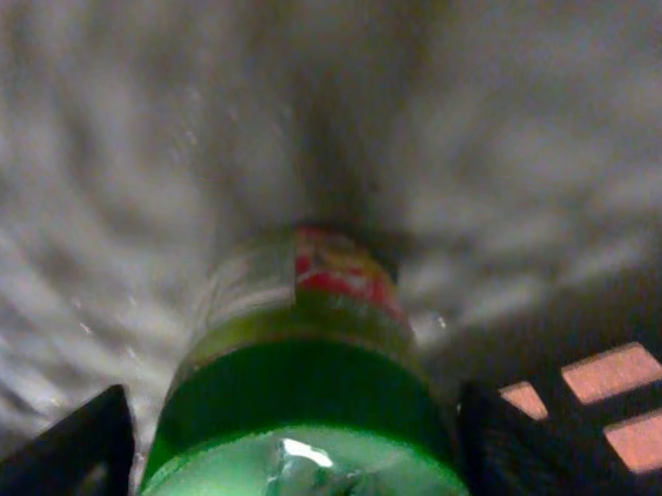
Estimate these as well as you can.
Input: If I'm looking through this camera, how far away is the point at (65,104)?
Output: 125 mm
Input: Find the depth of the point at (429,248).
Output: 153 mm
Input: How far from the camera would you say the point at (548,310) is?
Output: 164 mm
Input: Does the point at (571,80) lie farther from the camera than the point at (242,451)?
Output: Yes
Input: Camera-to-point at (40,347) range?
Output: 161 mm
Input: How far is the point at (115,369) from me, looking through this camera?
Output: 167 mm
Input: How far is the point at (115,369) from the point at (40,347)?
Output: 29 mm
